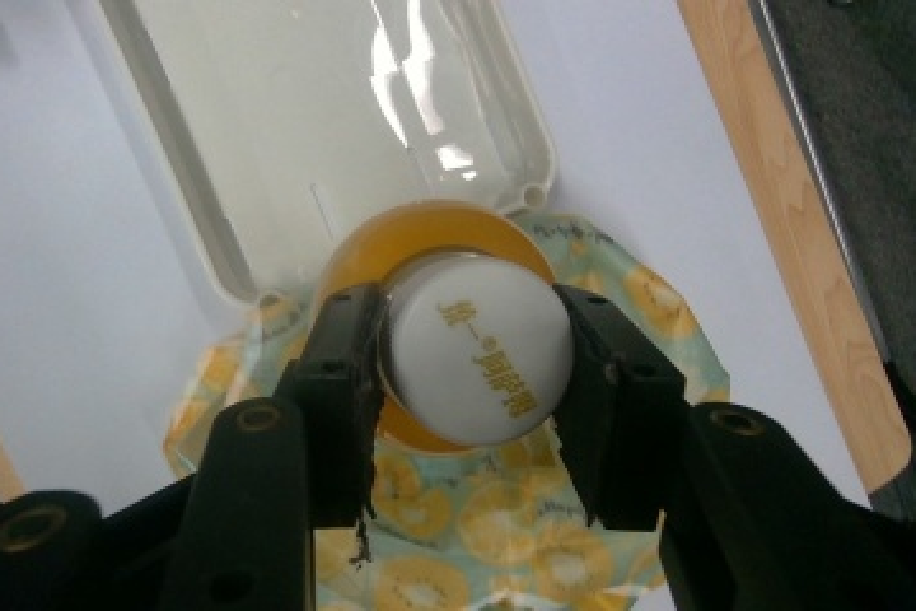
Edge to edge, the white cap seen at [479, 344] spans 3.2 cm.
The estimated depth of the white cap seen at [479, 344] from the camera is 9.2 cm.
